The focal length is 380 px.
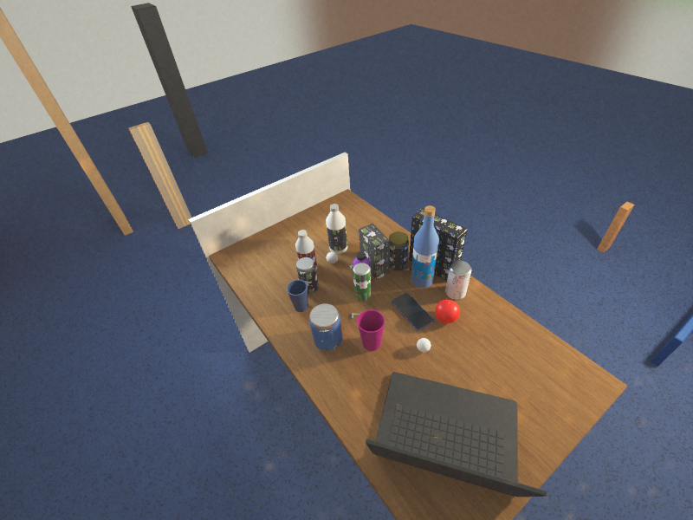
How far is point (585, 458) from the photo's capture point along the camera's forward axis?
1.49m

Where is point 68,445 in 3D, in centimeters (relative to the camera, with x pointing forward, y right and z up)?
(165.2, -121.6, -81.4)

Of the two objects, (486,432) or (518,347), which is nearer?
(486,432)

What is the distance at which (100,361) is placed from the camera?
1.95 meters

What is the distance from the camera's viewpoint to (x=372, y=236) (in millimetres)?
1238

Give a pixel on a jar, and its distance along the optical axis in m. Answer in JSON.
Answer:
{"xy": [326, 327], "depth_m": 1.039}

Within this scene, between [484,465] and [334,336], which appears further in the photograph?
[334,336]

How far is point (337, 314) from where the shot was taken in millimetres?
1063

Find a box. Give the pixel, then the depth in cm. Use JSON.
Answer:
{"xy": [375, 250], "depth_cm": 121.3}

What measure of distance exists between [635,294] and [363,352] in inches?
69.92

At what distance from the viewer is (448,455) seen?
2.906ft

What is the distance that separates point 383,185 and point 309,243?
178.0 centimetres

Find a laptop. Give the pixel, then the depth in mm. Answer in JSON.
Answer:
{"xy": [452, 433], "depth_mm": 921}

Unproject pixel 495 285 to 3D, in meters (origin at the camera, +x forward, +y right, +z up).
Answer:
(2.144, 0.849, -0.145)

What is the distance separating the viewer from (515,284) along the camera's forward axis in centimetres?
213.9

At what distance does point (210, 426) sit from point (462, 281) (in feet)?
4.19

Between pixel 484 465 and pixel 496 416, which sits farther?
pixel 496 416

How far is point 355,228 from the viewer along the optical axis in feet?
4.98

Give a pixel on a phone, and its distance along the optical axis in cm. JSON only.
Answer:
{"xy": [412, 311], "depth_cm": 119.5}

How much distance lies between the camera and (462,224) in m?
2.54

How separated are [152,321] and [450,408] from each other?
5.840ft
